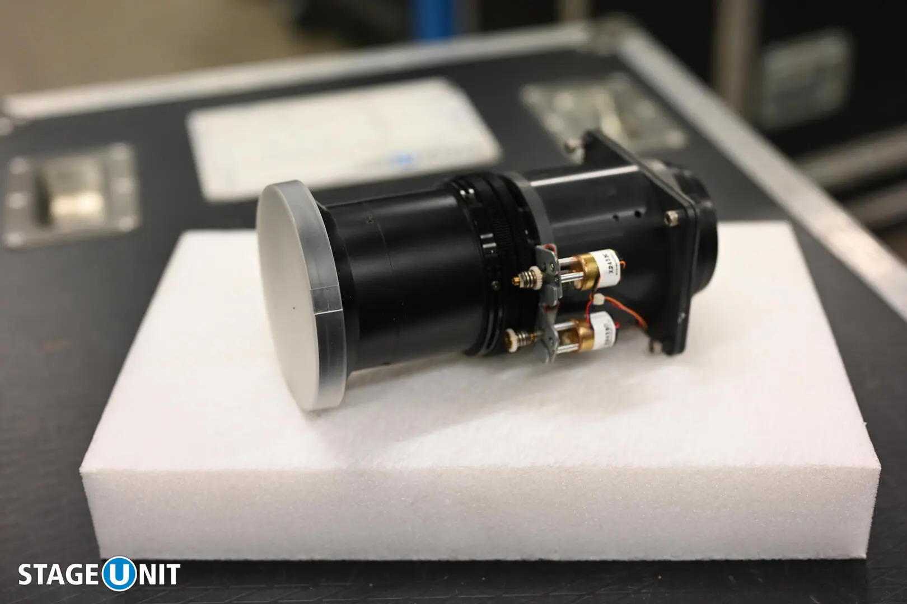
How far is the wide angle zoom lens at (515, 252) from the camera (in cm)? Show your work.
Endpoints: (265, 300), (716, 229)
True size ≈ 30.2 cm
Size in the image = sqrt((716 - 265)^2 + (300 - 229)^2) = 457 px
Focal length ≈ 1260 px
Distance from the camera = focal length * true size / size in the image = 1260 * 30.2 / 457 = 83.3 cm
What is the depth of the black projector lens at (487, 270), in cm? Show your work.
Endpoints: (264, 302), (716, 229)
True size ≈ 30.2 cm
Size in the image = sqrt((716 - 264)^2 + (302 - 229)^2) = 458 px
Distance from the camera = focal length * true size / size in the image = 1260 * 30.2 / 458 = 83.1 cm
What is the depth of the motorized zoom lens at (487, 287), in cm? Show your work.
Endpoints: (264, 302), (716, 229)
True size ≈ 30.2 cm
Size in the image = sqrt((716 - 264)^2 + (302 - 229)^2) = 458 px
Distance from the camera = focal length * true size / size in the image = 1260 * 30.2 / 458 = 83.1 cm
